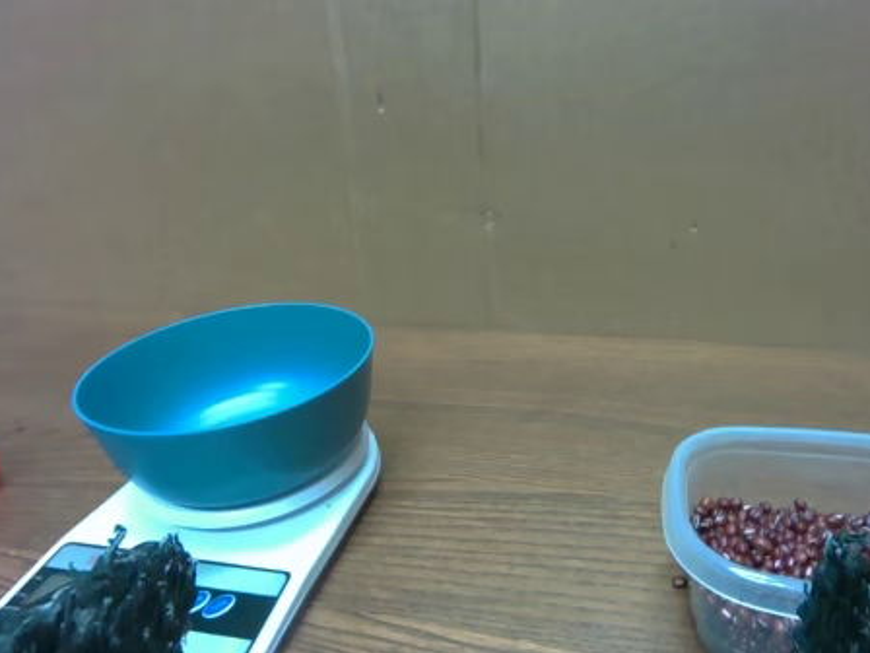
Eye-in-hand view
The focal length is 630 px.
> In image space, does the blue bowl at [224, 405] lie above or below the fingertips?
Above
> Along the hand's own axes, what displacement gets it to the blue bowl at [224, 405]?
Left: 19.8 cm, then down: 14.8 cm, then forward: 30.9 cm
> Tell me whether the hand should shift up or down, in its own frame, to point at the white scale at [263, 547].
Down
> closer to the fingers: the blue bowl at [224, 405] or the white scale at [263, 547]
The white scale
